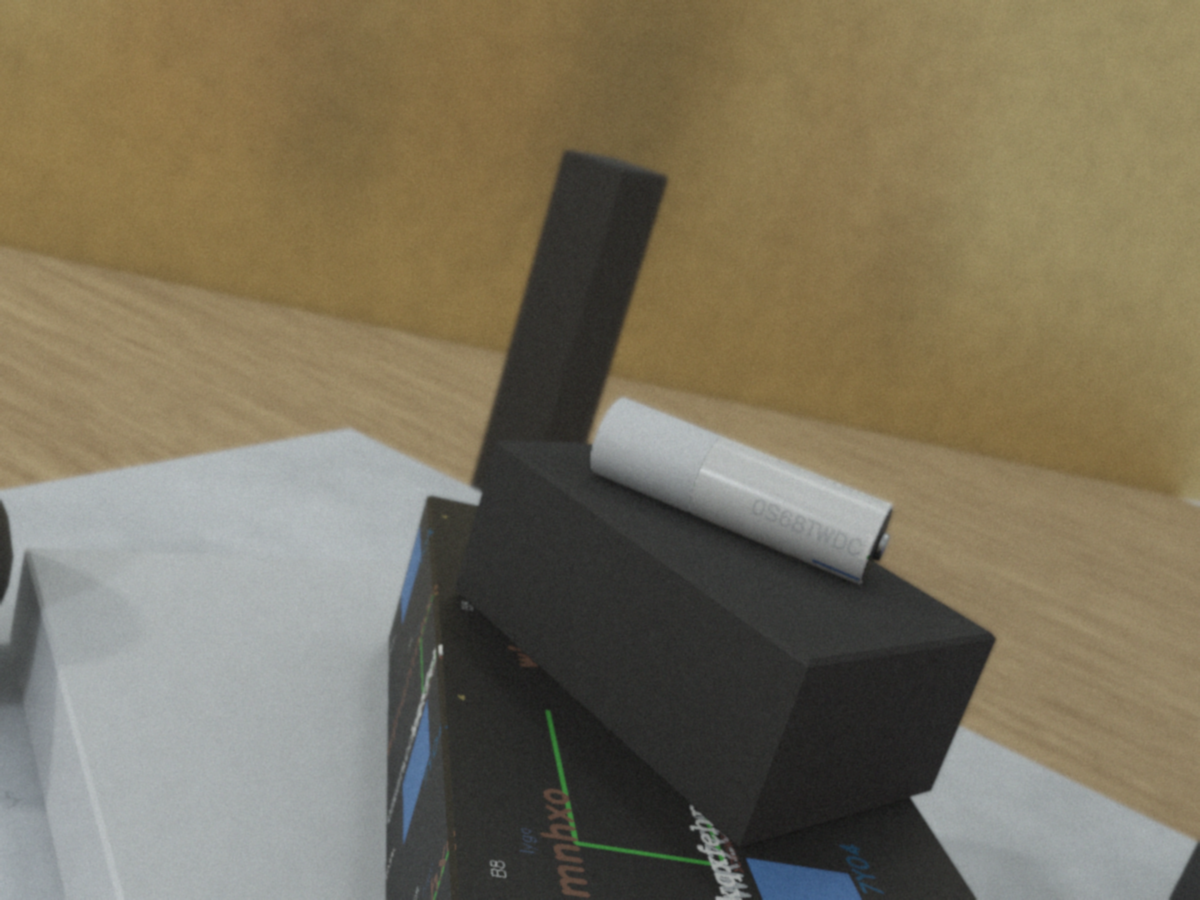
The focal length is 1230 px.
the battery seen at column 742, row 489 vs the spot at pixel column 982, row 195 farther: The spot at pixel column 982, row 195
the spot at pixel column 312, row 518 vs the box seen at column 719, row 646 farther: The spot at pixel column 312, row 518
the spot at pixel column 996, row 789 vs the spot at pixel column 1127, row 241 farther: The spot at pixel column 1127, row 241
